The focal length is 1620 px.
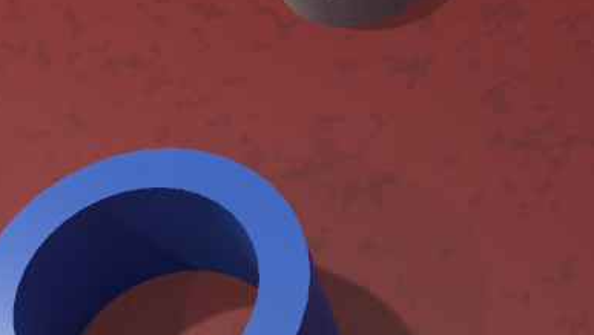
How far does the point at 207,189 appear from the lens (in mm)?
493

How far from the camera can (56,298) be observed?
20.07 inches

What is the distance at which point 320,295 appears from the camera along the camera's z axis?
0.480m

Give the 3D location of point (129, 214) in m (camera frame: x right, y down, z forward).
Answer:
(-0.053, 0.015, 0.508)

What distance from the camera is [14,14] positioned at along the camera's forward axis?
625 millimetres

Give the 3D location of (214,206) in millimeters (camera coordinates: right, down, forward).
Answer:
(-25, 12, 493)

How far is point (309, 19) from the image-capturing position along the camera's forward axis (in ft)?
1.934

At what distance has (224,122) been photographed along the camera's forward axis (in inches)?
22.46

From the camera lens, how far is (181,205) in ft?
1.649

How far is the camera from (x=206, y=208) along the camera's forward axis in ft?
1.634

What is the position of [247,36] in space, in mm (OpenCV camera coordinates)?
(-18, -48, 592)

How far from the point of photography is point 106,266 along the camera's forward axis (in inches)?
20.57
